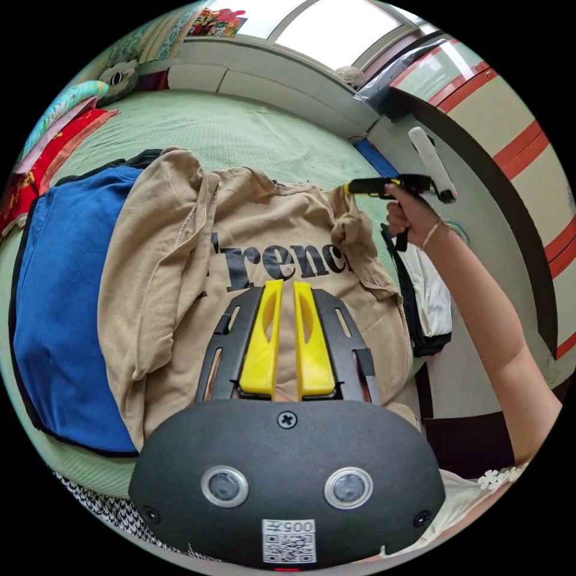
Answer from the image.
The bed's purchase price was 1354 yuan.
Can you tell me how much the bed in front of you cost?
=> 1354 yuan
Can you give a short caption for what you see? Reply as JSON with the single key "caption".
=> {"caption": "A gripper over clothes laid out on a bed, with a person's hand holding another device"}
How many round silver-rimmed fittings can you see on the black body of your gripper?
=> There are two round silver-rimmed fittings on it.
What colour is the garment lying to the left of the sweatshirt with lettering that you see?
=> It is blue with dark edges.
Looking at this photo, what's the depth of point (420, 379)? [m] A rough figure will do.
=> Roughly 1.13 metres.
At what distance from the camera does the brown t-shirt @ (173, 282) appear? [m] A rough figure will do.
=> Roughly 0.14 metres.
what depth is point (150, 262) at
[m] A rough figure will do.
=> Roughly 0.13 metres.
